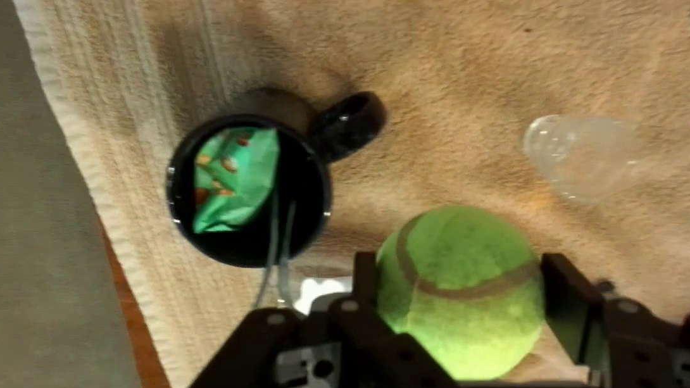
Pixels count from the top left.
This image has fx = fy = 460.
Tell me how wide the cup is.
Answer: Approximately 8.1 cm.
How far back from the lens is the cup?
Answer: 33.0 cm from the camera.
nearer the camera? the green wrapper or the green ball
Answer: The green ball is nearer.
